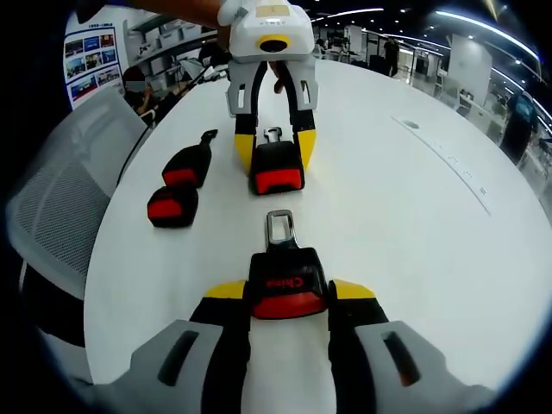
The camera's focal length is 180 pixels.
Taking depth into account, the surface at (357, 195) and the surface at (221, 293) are 6 inches apart.
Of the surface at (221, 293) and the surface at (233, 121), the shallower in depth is the surface at (221, 293).
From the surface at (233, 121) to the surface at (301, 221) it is 11 inches.
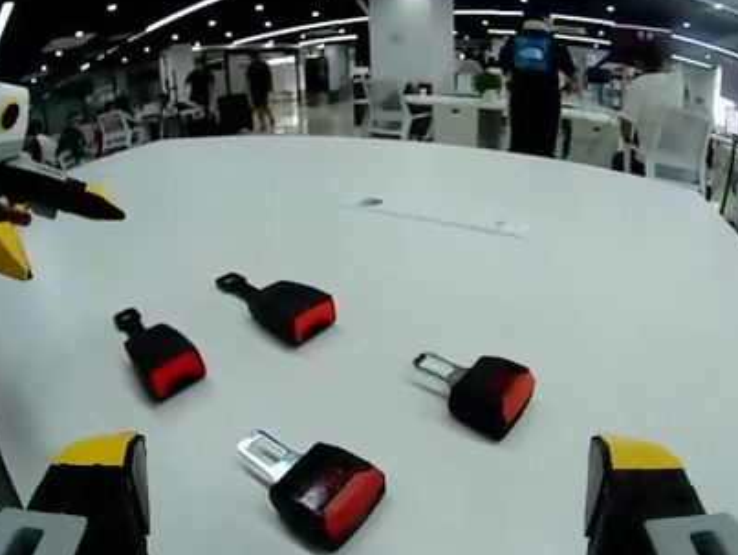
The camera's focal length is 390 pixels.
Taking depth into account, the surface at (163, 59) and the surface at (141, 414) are 275 inches apart.
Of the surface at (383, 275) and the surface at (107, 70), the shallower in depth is the surface at (383, 275).
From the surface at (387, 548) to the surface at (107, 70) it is 299 inches.
